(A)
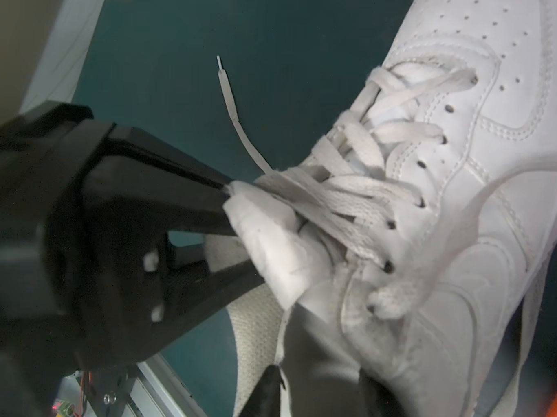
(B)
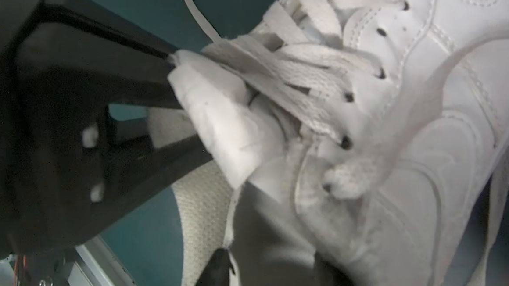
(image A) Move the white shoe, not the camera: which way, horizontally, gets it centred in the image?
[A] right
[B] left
[B]
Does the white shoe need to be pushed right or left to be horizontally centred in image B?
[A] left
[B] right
[A]
